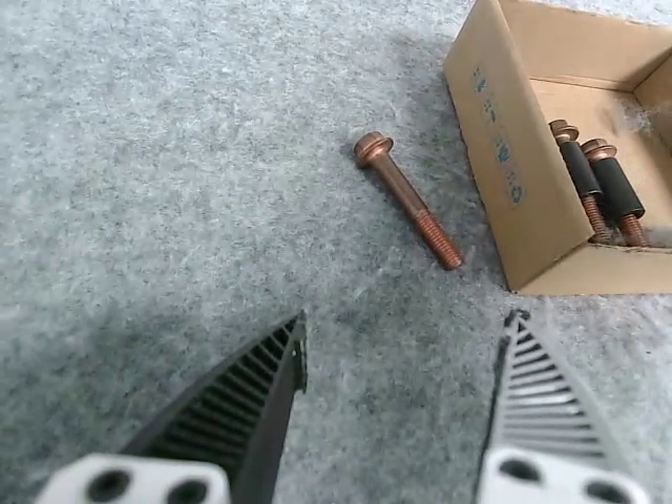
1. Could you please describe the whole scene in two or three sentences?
A copper-coloured bolt lies on a mottled grey, felt-like surface beside an open cardboard box. Inside the box are two similar bolts with black sleeves around them. Two dark, ribbed gripper fingers with white parts at their bases reach in from the bottom of the view.
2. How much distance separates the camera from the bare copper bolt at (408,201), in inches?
Approx. 9.0 in
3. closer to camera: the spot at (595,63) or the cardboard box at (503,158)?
The cardboard box at (503,158)
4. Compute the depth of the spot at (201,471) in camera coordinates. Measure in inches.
Approx. 2.9 in
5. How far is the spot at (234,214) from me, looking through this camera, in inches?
Approx. 8.3 in
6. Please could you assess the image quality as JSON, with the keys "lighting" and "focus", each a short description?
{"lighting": "bright enough to see the scene clearly, with soft shadows", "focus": "somewhat soft overall, with the nearest parts of the gripper blurred"}
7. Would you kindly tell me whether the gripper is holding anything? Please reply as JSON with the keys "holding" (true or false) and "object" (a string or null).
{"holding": false, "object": null}
